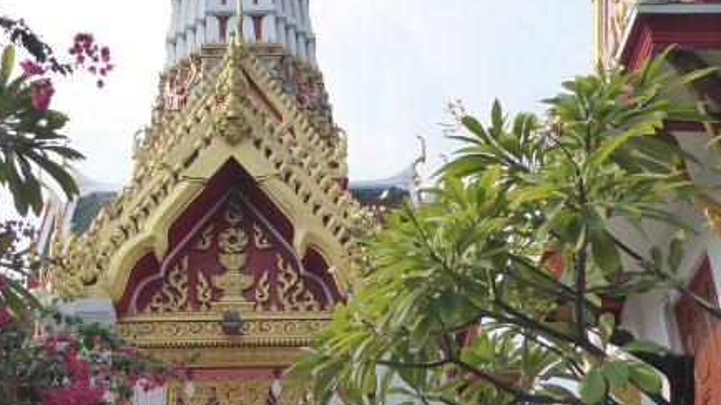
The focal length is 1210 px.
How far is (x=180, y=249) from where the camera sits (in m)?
9.14

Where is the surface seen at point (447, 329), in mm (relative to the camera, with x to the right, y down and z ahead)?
(320, 475, 4541)

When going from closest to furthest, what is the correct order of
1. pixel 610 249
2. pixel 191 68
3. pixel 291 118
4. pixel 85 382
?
pixel 610 249
pixel 85 382
pixel 291 118
pixel 191 68

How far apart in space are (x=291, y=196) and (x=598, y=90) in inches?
183

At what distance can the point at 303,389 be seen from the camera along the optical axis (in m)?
8.13

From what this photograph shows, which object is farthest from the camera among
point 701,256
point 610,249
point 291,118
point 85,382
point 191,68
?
point 191,68

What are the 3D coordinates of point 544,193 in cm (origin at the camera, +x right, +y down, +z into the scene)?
(64, -3, 437)

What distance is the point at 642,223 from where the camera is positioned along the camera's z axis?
24.7 feet

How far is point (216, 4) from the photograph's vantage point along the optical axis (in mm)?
14986

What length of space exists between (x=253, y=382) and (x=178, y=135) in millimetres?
1950

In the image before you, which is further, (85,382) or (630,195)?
(85,382)

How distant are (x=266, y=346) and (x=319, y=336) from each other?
3.60m

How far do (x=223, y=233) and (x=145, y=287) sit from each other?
0.75 metres

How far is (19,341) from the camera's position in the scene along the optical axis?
515 centimetres

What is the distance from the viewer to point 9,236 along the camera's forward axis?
513 cm

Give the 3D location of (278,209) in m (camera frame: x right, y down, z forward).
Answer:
(-0.63, 0.06, 9.14)

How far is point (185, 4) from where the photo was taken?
15658 mm

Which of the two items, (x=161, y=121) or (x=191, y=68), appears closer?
(x=161, y=121)

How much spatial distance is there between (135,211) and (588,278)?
4360mm

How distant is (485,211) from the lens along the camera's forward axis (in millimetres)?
4538

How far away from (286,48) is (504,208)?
10.1 meters

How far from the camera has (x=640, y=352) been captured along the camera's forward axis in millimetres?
4575

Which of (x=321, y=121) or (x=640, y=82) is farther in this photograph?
(x=321, y=121)
